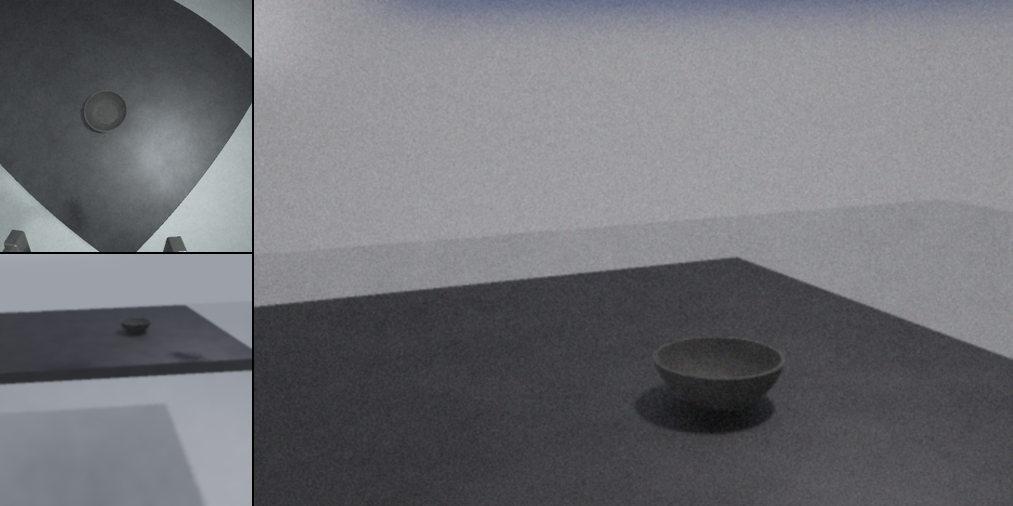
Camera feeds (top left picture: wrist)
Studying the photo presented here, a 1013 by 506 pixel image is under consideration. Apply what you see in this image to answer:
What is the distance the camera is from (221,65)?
0.451 metres

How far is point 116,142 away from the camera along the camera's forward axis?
41.8cm

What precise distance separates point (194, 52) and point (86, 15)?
31.9 cm

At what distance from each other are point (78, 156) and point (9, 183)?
103.6 centimetres

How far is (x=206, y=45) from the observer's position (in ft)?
1.514

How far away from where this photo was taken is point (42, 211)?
105.3 centimetres

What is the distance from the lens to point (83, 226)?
38.4 centimetres

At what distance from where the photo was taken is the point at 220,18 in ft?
4.272

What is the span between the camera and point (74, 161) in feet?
1.350

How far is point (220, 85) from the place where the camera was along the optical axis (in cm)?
44.1

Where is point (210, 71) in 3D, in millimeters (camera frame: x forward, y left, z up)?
(447, -221, 154)

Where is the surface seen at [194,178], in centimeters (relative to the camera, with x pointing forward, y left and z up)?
(40.1, -16.2, -11.6)

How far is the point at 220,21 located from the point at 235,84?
1.283 m

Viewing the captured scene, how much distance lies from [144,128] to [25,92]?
32.8cm

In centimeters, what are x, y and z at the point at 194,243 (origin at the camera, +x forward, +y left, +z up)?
(100.2, -48.2, -75.8)

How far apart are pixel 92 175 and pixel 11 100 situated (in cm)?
30.9

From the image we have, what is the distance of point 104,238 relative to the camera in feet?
1.241

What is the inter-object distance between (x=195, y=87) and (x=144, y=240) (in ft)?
1.298
